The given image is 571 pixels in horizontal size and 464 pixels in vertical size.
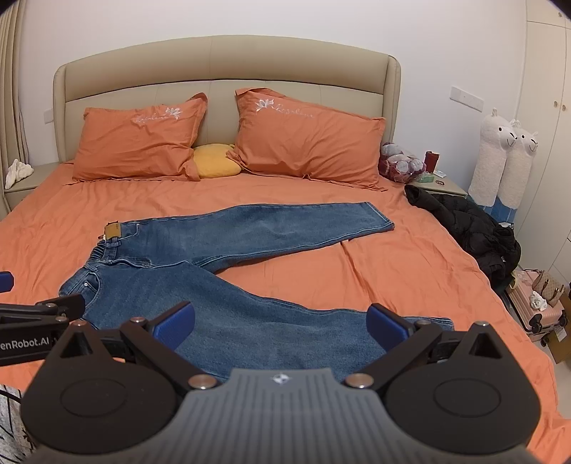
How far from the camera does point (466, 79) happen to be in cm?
123.9

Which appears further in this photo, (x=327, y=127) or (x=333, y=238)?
(x=327, y=127)

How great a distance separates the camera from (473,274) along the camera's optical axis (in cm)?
71.7

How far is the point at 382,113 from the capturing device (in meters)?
1.281

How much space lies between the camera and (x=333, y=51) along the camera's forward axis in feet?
3.572

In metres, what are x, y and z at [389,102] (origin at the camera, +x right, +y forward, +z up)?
(0.562, 1.240, 0.757)

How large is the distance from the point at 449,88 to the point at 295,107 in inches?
43.44

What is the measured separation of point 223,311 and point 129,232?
15.66 inches

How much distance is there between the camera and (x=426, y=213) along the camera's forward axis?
101.3 centimetres

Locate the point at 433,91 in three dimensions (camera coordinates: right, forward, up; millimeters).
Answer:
(923, 1289, 936)

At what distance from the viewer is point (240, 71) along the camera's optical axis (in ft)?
3.632

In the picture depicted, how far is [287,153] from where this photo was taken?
1.093 meters

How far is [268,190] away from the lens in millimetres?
1012

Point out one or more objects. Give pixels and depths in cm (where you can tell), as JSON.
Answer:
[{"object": "black jacket", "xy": [470, 228], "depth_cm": 107.2}, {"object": "pink suitcase", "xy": [542, 311]}]

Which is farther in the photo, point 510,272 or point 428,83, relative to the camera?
point 428,83

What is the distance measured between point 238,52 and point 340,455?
141.2 cm

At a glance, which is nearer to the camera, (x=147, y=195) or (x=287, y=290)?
(x=287, y=290)

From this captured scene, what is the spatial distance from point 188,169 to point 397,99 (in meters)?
1.146
